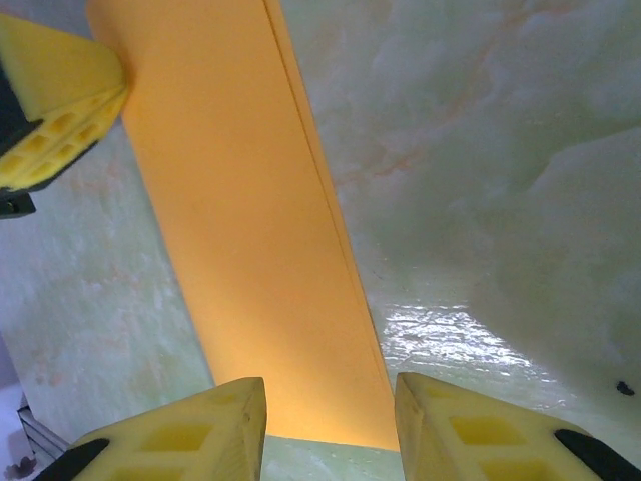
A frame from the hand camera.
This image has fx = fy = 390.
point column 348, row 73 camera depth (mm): 110
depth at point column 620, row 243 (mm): 81
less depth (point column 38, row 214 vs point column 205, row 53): point column 205, row 53
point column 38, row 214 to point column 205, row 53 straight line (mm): 247
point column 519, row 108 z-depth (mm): 86
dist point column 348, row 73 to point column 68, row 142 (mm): 115
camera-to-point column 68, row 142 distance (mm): 152
